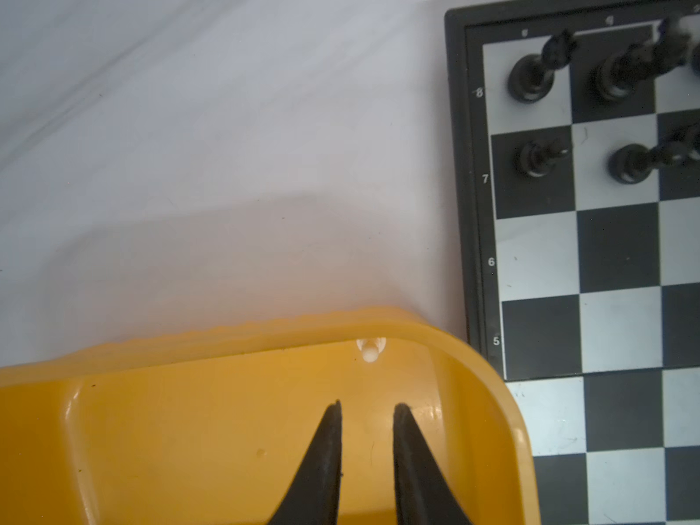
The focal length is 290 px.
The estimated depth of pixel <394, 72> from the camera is 147 mm.
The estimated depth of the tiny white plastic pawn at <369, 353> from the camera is 158 mm.
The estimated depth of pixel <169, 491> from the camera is 182 mm.
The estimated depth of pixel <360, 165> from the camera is 154 mm.
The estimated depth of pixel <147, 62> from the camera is 162 mm.
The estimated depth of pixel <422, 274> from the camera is 155 mm.
